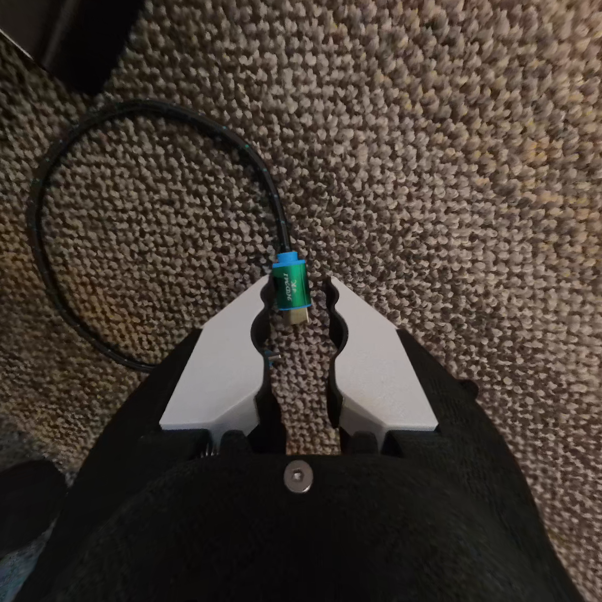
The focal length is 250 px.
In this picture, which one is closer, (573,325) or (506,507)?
(506,507)

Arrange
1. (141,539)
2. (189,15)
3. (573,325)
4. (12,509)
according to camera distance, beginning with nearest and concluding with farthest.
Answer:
(141,539) < (189,15) < (573,325) < (12,509)

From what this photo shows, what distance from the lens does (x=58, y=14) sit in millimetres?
108

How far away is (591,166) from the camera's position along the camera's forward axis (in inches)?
4.91

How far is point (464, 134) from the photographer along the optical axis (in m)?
0.126

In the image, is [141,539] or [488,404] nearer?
[141,539]

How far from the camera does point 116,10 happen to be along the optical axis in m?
0.117

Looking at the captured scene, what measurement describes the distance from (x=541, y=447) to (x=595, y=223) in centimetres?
14.5

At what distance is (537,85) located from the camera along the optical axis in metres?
0.118

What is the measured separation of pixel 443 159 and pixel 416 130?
0.066ft

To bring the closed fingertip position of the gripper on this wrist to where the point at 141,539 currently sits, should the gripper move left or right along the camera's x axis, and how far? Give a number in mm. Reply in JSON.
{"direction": "left", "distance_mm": 26}

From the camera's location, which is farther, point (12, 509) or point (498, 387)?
point (12, 509)

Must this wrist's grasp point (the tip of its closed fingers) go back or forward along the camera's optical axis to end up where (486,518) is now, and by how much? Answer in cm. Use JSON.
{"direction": "back", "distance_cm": 10.7}

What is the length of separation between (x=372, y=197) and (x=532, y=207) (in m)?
0.083

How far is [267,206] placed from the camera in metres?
0.146

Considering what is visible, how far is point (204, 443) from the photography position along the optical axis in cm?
6.2

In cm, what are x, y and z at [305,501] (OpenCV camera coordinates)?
(0.1, 3.7, 4.7)

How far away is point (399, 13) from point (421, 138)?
2.09 inches

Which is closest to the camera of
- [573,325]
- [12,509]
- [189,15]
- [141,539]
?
[141,539]

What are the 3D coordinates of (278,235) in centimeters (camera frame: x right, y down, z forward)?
(-1.3, -3.8, 14.7)

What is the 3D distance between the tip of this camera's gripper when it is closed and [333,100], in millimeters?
94

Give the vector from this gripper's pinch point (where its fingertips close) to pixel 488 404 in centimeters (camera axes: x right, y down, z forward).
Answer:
(12.3, 8.1, 1.3)

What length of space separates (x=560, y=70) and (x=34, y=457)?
1.455 ft

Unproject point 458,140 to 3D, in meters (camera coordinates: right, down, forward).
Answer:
(0.080, -0.081, 0.128)

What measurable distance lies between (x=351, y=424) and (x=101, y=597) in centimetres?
5.6

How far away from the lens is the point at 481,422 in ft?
0.208

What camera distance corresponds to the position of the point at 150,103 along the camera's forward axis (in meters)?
0.133
